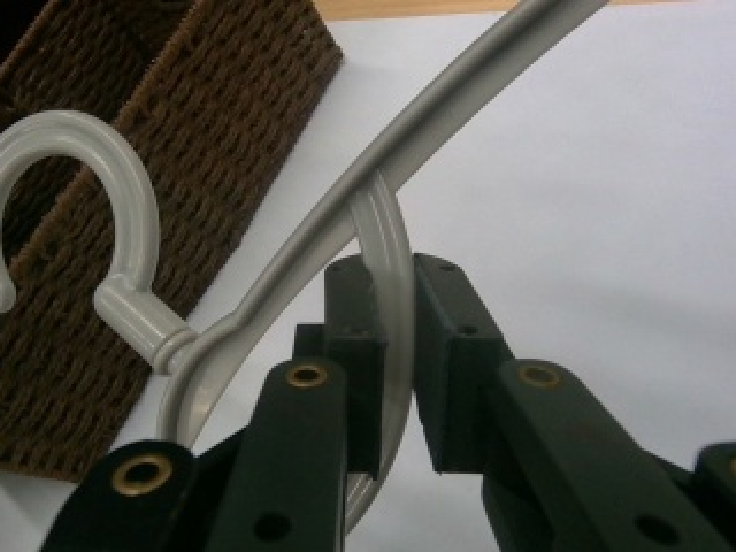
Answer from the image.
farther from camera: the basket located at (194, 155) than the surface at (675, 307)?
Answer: yes
